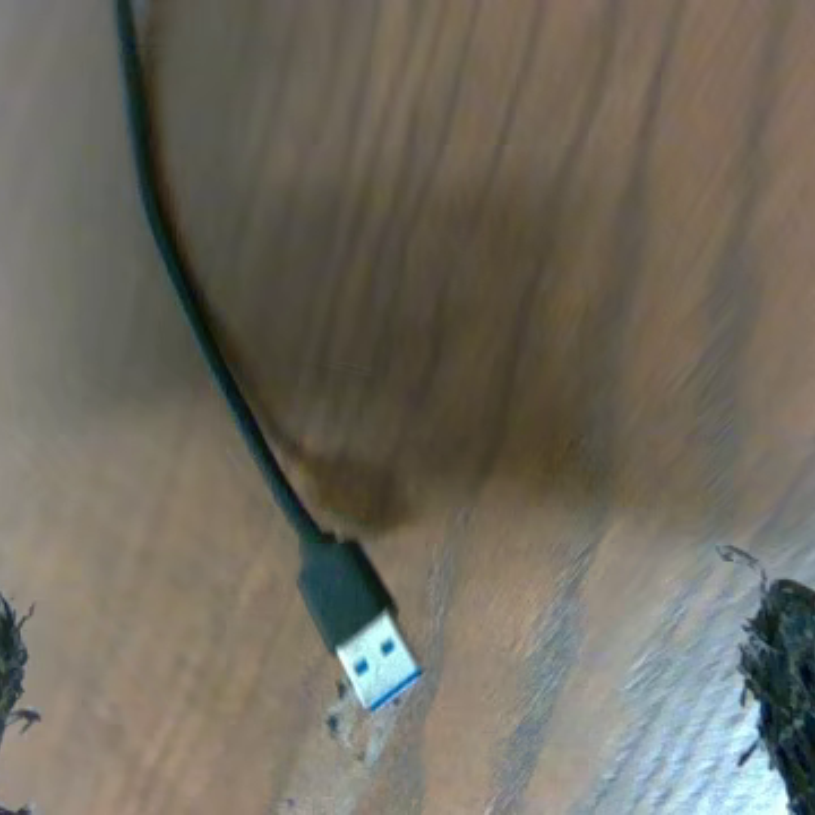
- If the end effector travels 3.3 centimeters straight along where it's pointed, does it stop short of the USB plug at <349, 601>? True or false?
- True.
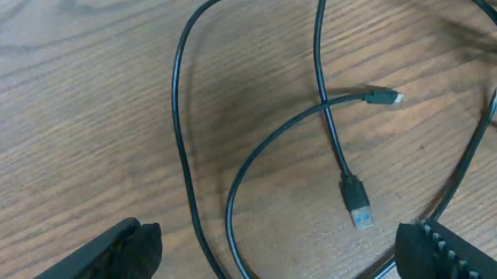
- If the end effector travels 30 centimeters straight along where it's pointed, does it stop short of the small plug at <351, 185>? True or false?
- False.
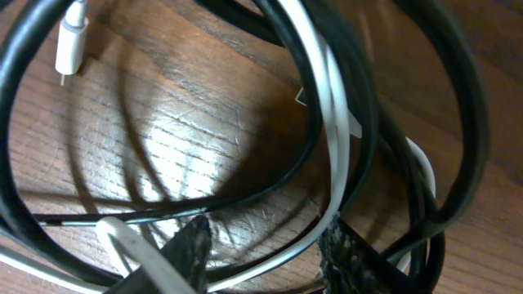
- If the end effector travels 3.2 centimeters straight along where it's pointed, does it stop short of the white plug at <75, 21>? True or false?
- False.
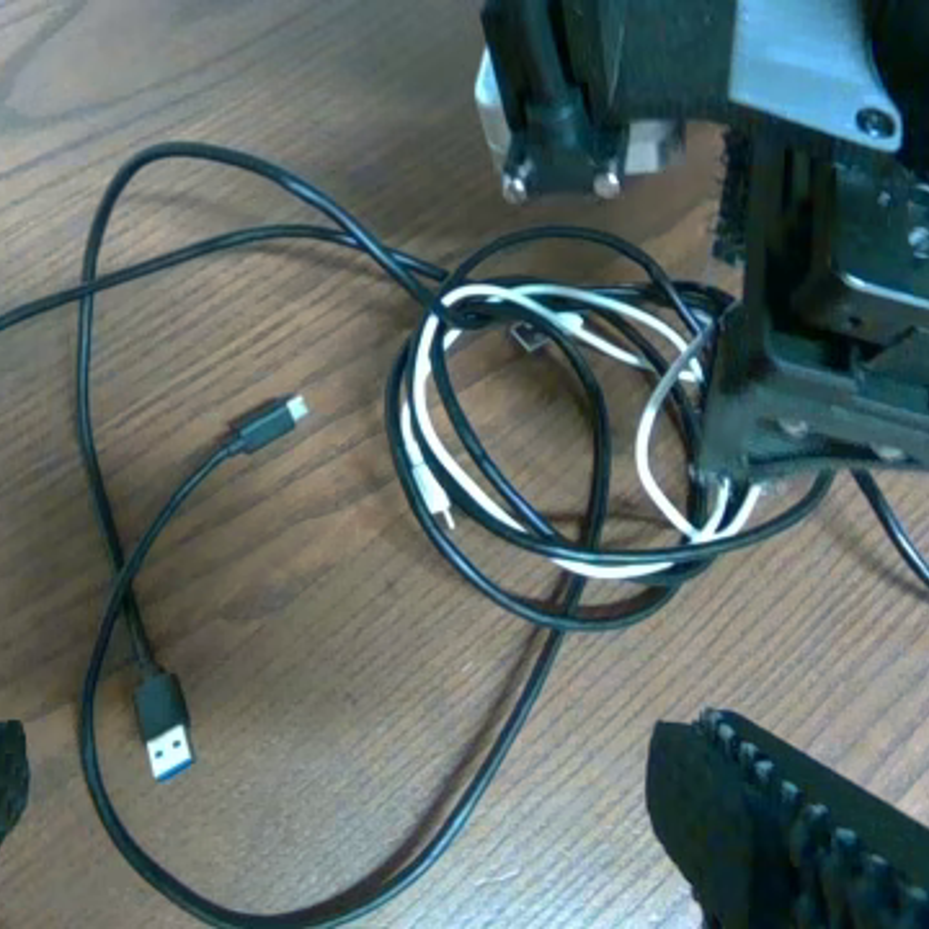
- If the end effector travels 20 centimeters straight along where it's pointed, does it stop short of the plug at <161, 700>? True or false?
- False.
